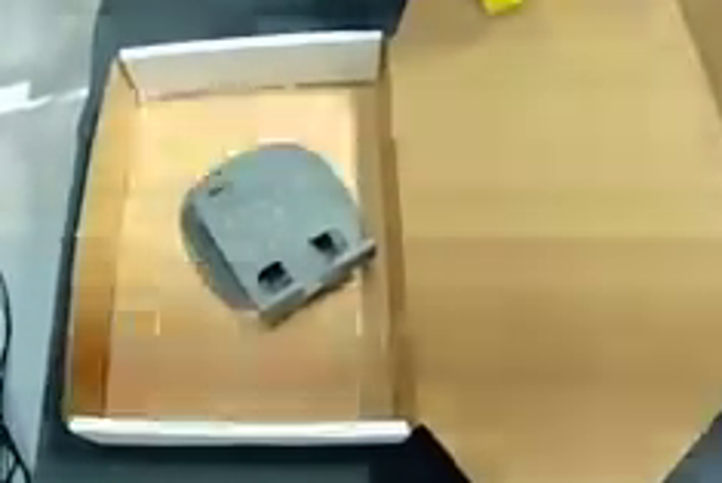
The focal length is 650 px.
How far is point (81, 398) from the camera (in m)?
0.265
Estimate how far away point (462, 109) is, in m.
0.265
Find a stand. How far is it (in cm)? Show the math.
Position in the image: (274, 226)
Edges: (205, 267), (346, 186)
Size in the image = √((346 − 205)² + (267 − 186)²) = 163 px
Physical size ≈ 7.9 cm
Depth = focal length × physical size / size in the image = 650 × 7.9 / 163 = 31.5 cm
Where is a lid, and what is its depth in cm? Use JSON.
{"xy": [612, 195], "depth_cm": 19.3}
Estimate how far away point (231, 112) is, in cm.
34.4
